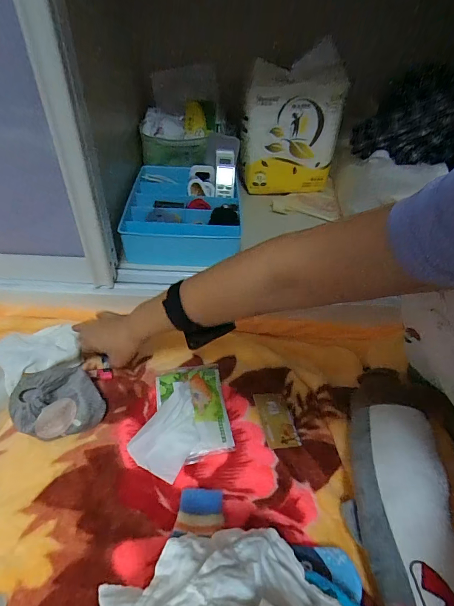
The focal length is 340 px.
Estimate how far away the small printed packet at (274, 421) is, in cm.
51.0
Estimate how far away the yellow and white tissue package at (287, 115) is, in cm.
88.0
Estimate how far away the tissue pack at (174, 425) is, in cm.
48.8
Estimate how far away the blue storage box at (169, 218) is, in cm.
76.9
